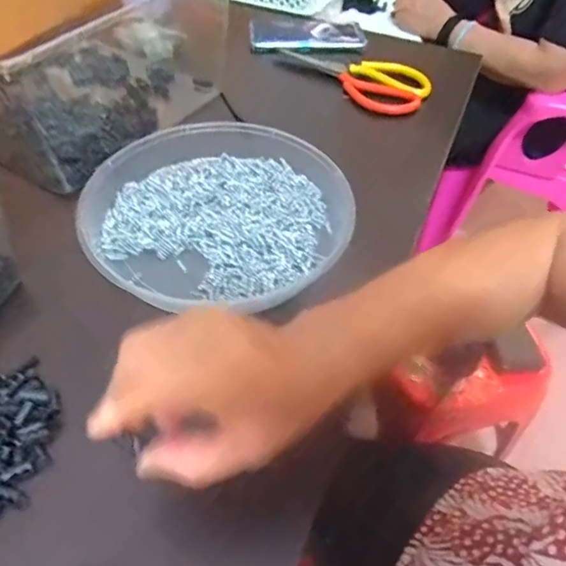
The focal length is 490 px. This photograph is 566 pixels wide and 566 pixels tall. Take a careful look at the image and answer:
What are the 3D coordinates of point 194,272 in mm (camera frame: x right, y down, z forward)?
(-76, -9, 420)

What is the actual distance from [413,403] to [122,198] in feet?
1.632

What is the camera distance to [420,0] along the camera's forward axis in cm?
100.3

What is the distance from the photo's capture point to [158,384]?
21.2 cm

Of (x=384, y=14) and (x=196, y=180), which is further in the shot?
(x=384, y=14)

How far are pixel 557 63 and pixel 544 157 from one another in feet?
0.765

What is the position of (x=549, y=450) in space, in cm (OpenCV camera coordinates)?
(35.2, 22.1, 64.4)

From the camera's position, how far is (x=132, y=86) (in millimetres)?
618

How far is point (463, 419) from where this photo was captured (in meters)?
0.704

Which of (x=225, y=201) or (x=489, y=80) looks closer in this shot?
(x=225, y=201)

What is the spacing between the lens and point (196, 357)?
8.29 inches

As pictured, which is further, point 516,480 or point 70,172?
point 70,172

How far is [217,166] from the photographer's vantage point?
0.510 metres

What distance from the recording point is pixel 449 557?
1.141 feet

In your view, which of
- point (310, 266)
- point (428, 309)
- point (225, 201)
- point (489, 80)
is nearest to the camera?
point (428, 309)

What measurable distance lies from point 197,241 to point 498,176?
2.950 ft

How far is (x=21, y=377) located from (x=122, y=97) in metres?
0.394

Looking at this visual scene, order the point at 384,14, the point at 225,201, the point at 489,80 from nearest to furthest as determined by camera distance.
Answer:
the point at 225,201 < the point at 489,80 < the point at 384,14

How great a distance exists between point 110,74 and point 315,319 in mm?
512

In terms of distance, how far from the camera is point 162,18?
0.688 meters

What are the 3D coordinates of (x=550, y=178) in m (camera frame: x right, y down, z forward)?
(0.587, -0.230, 1.071)

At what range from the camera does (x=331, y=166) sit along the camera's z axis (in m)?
0.472

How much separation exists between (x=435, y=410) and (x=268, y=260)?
0.423 meters
